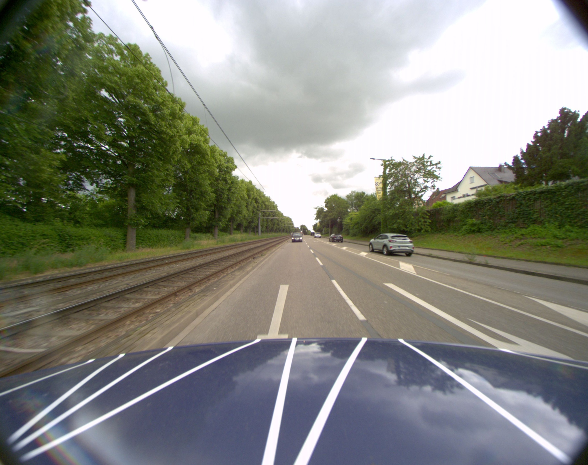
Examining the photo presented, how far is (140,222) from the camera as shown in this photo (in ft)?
50.8

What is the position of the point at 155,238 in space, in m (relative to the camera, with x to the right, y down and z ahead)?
(-12.40, 0.33, 18.35)

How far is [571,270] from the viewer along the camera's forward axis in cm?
858

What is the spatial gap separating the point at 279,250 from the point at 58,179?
1443 centimetres

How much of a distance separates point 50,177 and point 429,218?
28644 millimetres

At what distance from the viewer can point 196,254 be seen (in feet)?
55.0

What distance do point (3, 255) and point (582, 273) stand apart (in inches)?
936

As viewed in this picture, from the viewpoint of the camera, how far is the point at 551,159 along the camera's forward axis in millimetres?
17654

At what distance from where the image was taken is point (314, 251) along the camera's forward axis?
1777 cm

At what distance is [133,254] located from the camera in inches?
561

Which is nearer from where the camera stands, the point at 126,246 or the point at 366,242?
the point at 126,246

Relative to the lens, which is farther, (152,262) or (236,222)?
(236,222)

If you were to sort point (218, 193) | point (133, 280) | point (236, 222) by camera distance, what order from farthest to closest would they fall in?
point (236, 222)
point (218, 193)
point (133, 280)

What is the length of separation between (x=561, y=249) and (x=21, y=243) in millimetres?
25991

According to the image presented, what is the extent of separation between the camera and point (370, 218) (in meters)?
32.0

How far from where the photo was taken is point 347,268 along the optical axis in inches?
369

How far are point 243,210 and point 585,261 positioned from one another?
3882 centimetres

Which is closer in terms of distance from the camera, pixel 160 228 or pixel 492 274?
pixel 492 274

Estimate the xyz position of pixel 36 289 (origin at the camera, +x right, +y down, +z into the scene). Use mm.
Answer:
(-8233, 1732, 6580)

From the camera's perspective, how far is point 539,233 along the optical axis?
12671mm

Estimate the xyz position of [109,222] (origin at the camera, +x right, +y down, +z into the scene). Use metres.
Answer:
(-14.06, -0.92, 15.59)

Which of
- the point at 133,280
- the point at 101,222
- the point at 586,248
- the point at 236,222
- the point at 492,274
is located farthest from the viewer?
the point at 236,222

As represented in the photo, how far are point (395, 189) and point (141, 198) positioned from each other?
978 inches
